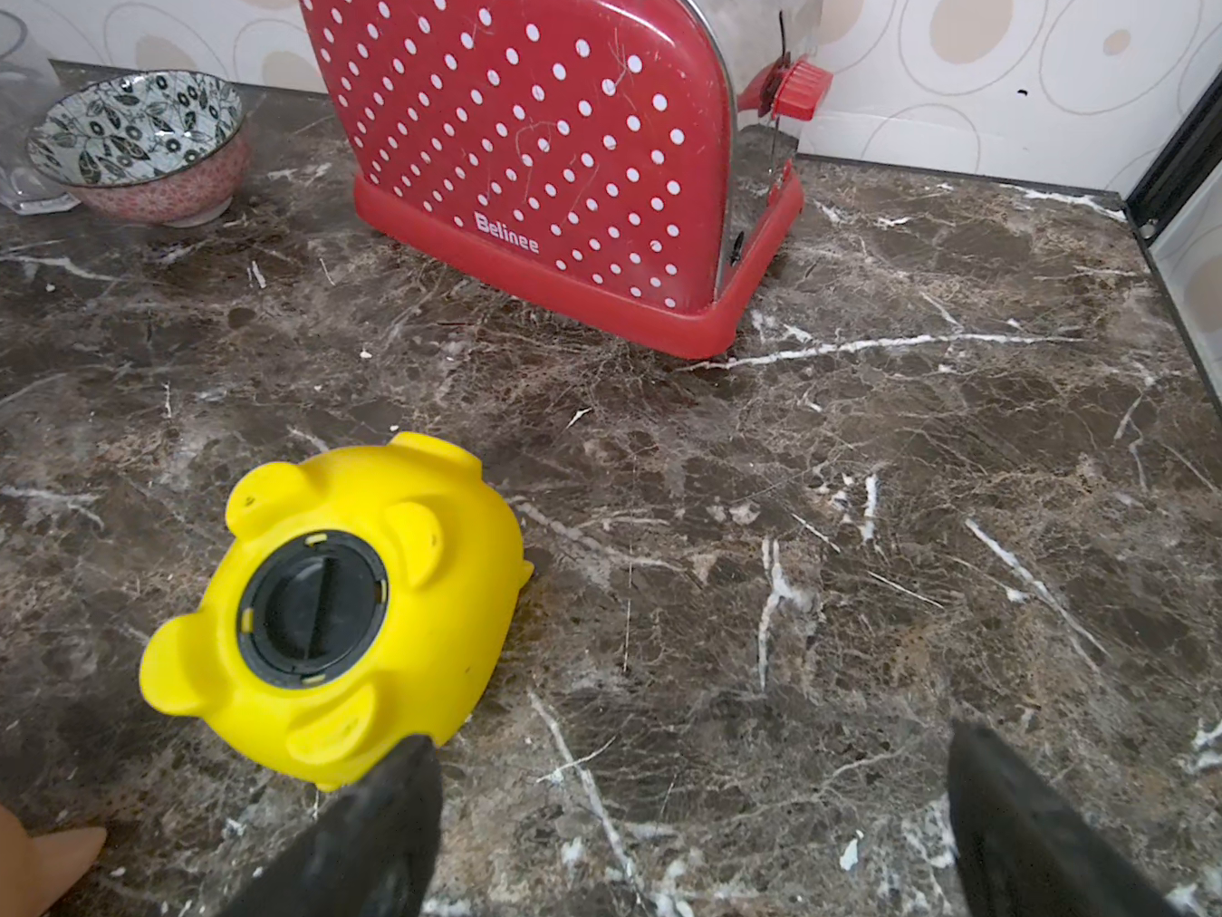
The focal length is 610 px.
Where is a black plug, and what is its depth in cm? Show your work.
Position in the image: (312, 606)
Endpoints: (241, 609), (385, 609)
Span in the image = 385 - 241 = 144 px
True span ~ 4.5 cm
Distance = focal length * true span / span in the image = 610 * 4.5 / 144 = 19.1 cm
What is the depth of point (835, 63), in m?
0.498
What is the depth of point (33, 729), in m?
0.253
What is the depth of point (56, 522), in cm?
30.0
